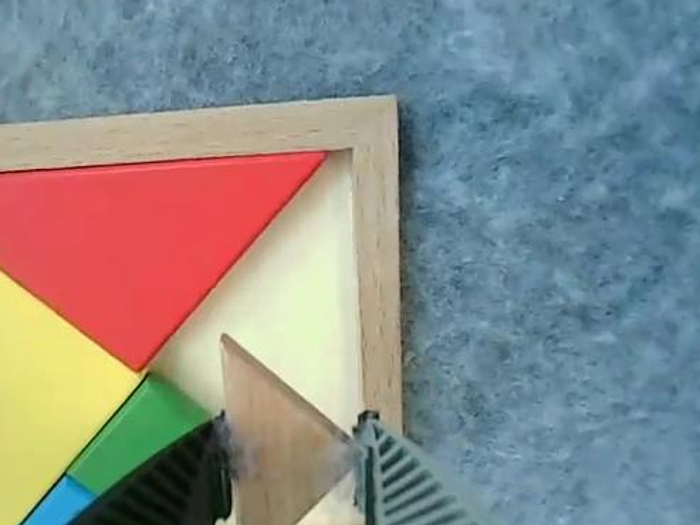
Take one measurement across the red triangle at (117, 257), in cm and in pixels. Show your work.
Actual span ~ 4.7 cm
Endpoints: (111, 166), (125, 364)
Apparent span = sqrt((125 - 111)**2 + (364 - 166)**2) = 198 px
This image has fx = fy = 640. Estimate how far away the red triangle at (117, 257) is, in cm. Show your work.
Depth = focal length * actual span / apparent span = 640 * 4.7 / 198 = 15.2 cm
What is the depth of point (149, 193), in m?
0.140
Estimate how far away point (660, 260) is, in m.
0.145
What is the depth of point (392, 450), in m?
0.109
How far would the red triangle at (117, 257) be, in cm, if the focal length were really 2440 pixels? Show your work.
Depth = focal length * actual span / apparent span = 2440 * 4.7 / 198 = 57.9 cm
